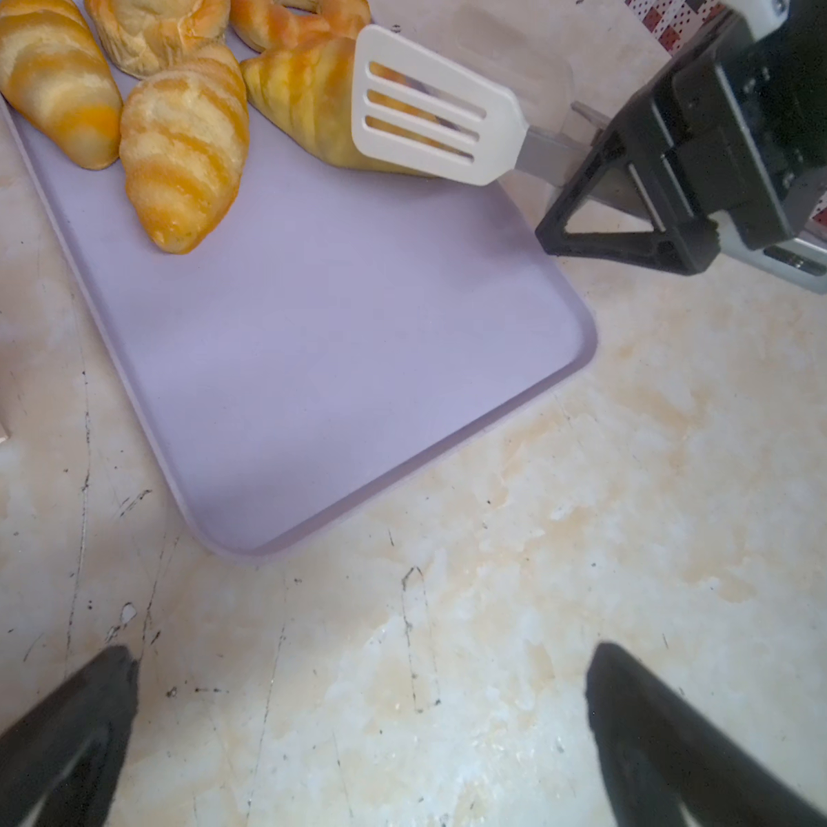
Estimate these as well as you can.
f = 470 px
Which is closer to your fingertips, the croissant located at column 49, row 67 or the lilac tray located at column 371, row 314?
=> The lilac tray is the closer one.
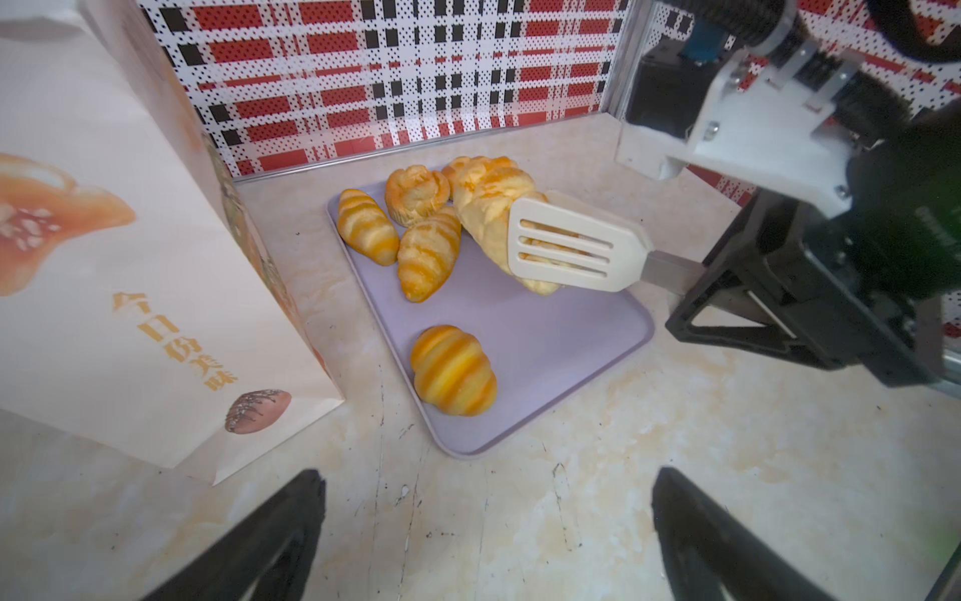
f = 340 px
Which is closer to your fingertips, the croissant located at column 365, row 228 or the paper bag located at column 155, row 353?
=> The paper bag is the closer one.
